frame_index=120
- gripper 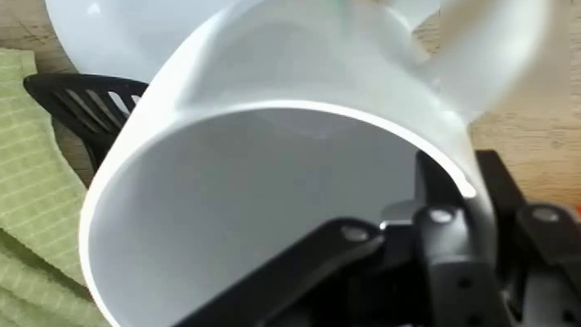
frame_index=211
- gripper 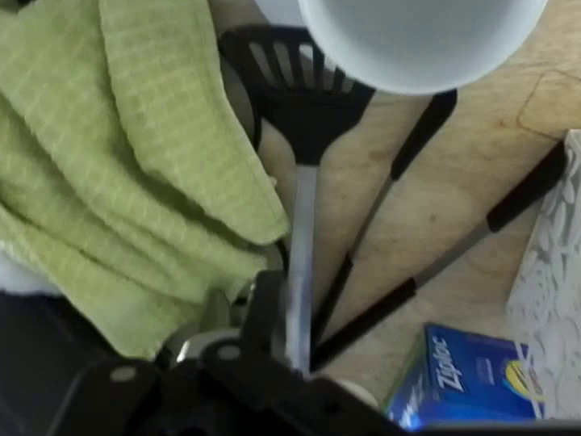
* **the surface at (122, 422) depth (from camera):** 96 millimetres
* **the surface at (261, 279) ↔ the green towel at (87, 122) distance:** 234 millimetres
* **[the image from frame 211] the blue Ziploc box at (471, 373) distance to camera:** 433 millimetres
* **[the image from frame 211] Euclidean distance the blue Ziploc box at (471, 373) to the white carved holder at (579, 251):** 150 millimetres
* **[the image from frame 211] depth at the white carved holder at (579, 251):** 323 millimetres
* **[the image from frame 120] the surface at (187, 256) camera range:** 187 millimetres
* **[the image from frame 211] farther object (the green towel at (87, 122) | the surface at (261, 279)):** The green towel at (87, 122)
